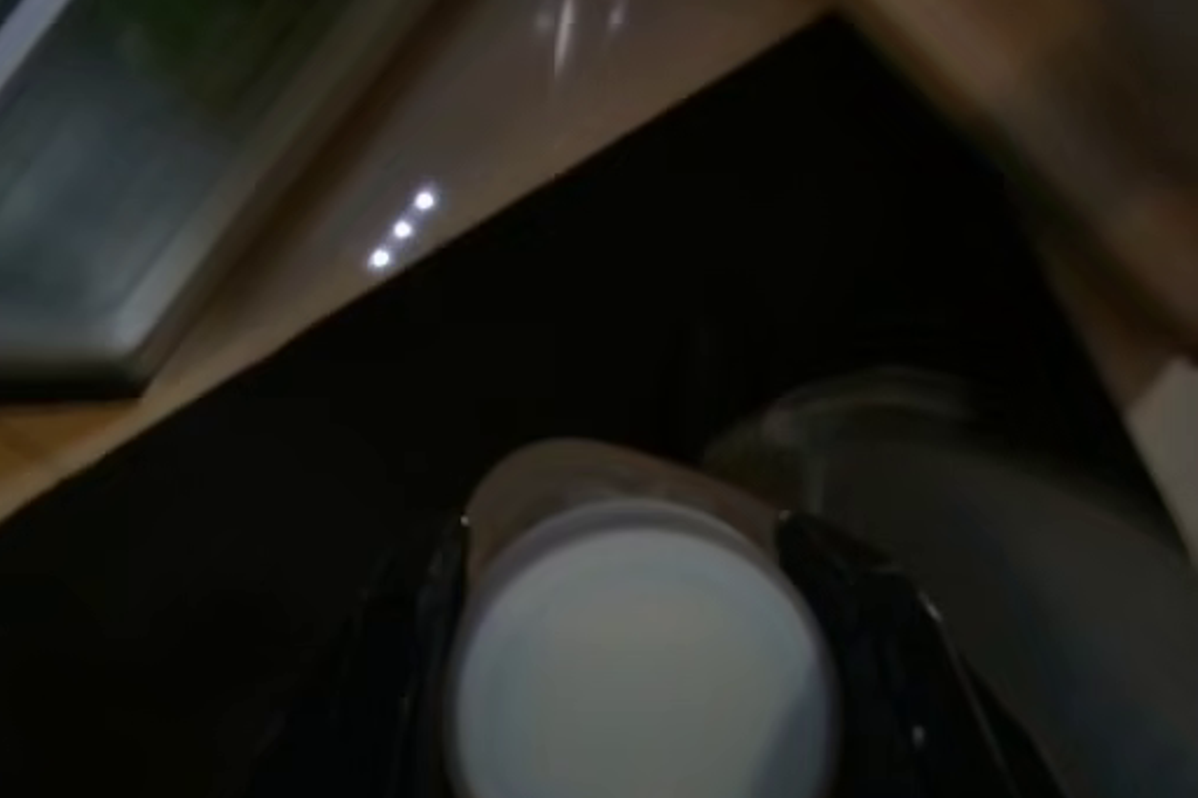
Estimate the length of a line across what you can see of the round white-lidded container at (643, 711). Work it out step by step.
Physical size ≈ 3.5 cm
Opposite edges: (445, 711), (836, 711)
Size in the image = 836 - 445 = 391 px
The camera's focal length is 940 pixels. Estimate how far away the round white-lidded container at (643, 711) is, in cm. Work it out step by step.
Distance from the camera = focal length × physical size / size in the image = 940 × 3.5 / 391 = 8.4 cm
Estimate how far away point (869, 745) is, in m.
0.077
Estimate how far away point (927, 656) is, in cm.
7.9
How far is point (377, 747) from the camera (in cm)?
7.1
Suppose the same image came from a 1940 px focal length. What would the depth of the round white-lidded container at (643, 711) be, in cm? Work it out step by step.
Distance from the camera = focal length × physical size / size in the image = 1940 × 3.5 / 391 = 17.4 cm
